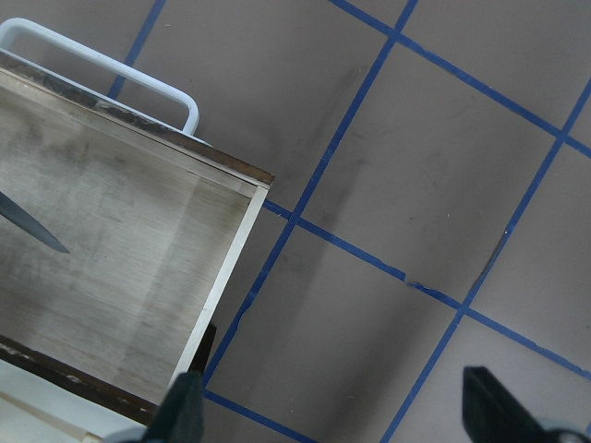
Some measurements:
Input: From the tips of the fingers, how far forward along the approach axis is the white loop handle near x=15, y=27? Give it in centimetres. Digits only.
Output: 19.1
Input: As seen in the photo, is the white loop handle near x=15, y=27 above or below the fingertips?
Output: above
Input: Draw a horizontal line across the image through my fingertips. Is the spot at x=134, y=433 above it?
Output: no
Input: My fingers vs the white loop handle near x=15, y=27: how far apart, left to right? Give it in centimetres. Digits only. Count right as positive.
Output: -23.4
